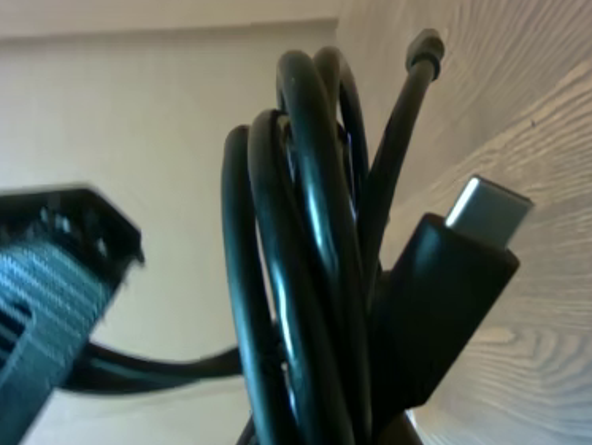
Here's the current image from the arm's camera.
Quick one: depth of the small plug at (x=468, y=251) in cm? Roughly is fine. around 8 centimeters
How far away does point (x=483, y=139) sit from the point where this was shot in cm? Roughly is fine. around 43 centimeters
Which is closest to the camera between point (x=524, y=347) and point (x=259, y=315)? point (x=259, y=315)
